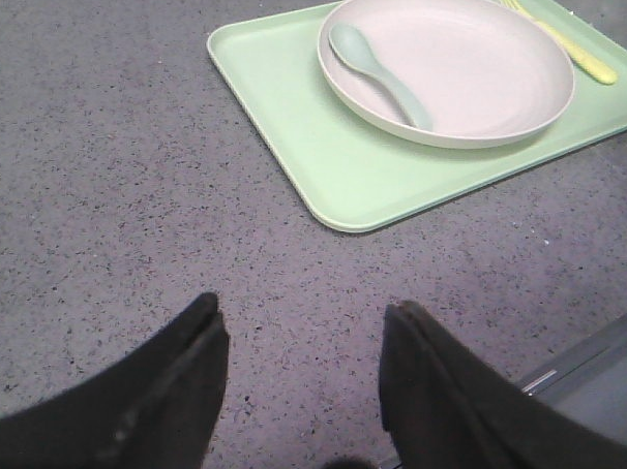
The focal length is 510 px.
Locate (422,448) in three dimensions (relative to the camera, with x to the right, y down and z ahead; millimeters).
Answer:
(20, 40, 97)

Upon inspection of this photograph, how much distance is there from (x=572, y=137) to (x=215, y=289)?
318 millimetres

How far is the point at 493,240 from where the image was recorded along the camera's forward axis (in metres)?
0.36

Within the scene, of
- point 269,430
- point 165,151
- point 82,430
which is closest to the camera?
point 82,430

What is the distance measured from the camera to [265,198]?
0.37 m

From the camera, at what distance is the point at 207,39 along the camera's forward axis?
19.00 inches

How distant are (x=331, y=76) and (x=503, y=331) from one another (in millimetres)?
235

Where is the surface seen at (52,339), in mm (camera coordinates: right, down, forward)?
(-149, 60, 296)

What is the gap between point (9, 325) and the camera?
0.30 meters

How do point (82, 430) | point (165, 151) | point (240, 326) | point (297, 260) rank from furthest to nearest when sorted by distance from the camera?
point (165, 151) > point (297, 260) > point (240, 326) > point (82, 430)

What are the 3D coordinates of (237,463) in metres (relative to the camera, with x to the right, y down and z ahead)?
(-0.038, 0.115, 0.262)

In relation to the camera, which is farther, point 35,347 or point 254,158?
point 254,158

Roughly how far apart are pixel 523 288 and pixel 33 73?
42.9cm

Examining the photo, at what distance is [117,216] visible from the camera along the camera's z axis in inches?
13.80

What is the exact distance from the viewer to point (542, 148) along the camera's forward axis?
1.353ft

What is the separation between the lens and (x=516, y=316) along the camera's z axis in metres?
0.32

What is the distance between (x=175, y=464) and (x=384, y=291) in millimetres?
250

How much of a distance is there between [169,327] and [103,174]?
0.31 meters

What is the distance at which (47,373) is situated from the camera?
0.28 m

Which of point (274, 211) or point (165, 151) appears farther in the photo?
point (165, 151)

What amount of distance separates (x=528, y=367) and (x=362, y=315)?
100 mm

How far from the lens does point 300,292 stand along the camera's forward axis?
0.32 meters
